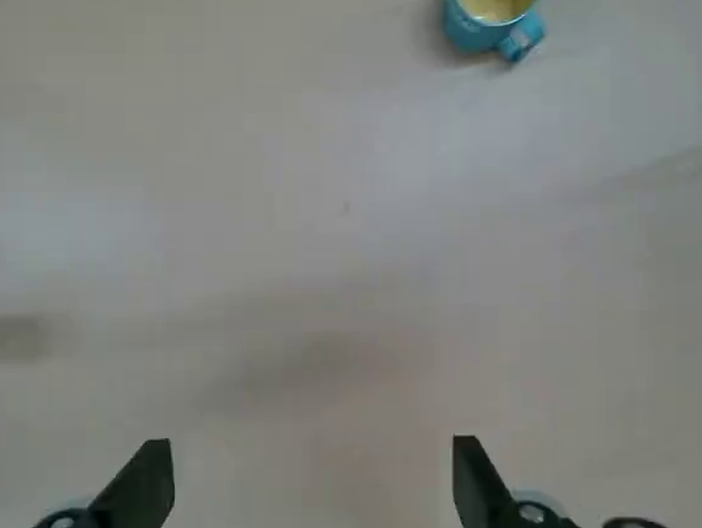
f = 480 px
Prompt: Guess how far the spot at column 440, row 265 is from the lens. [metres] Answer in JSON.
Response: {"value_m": 0.548}

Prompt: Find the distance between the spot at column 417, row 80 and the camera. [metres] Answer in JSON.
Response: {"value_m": 0.525}

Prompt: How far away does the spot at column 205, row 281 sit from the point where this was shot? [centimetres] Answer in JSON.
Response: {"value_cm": 57.6}

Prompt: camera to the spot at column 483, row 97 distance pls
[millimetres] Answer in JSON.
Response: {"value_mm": 521}

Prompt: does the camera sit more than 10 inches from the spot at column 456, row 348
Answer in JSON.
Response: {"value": true}

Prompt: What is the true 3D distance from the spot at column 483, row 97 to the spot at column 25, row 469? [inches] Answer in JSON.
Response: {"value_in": 29.8}

